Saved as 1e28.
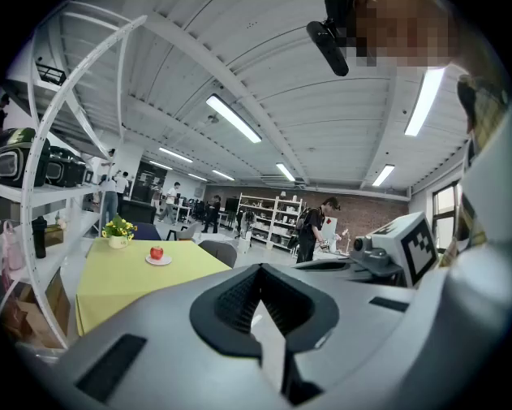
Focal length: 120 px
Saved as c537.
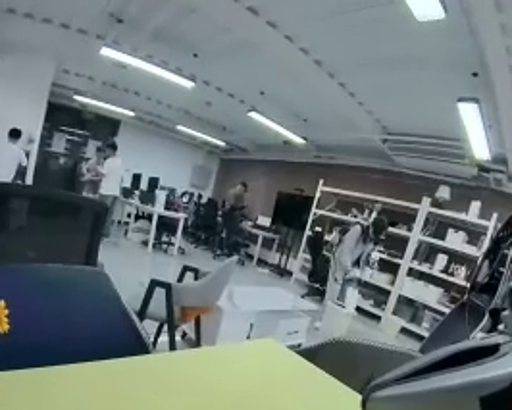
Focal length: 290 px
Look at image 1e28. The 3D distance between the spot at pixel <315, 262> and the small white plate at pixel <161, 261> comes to 0.8 metres.
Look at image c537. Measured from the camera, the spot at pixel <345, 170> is 5.2 metres away.
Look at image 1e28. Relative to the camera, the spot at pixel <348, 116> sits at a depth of 1.5 metres.
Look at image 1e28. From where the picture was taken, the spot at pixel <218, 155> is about 4.2 metres away.
